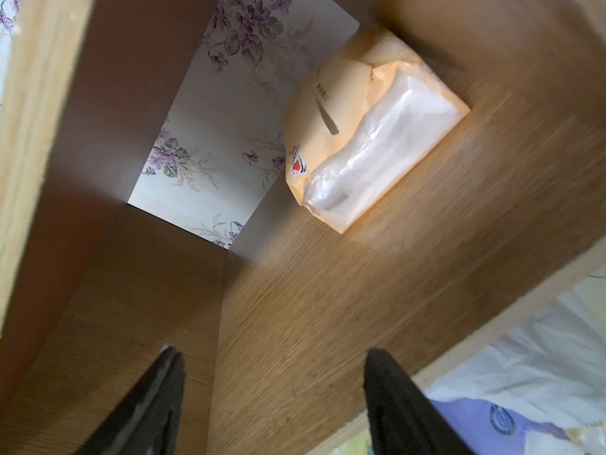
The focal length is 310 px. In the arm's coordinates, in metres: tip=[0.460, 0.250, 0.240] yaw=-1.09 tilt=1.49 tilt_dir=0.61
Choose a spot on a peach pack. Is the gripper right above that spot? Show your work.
Peach pack: at (363, 127)
Spot straight below the gripper: (406, 414)
Gap right in the picture: about 0.051 m (measured parallel to the ground, though from here the point appears left of the landing spot)
Gap up in the picture: about 0.102 m
Picture right, in the arm's axes = (cos(yaw), sin(yaw)) = (cos(-1.09), sin(-1.09)) = (0.462, -0.887)
Picture up, in the arm's axes = (-sin(yaw), cos(yaw)) = (0.887, 0.462)
Move = gap right * picture right + gap up * picture up = 0.051 * (0.462, -0.887) + 0.102 * (0.887, 0.462) = (0.114, 0.002) m
Target = tip + move = (0.460, 0.250) + (0.114, 0.002) = (0.574, 0.252) m
Distance to move = sqrt(0.114^2 + 0.002^2) = 0.114 m
Lined up (within 0.02 m)? 0.114 >= 0.02, so no
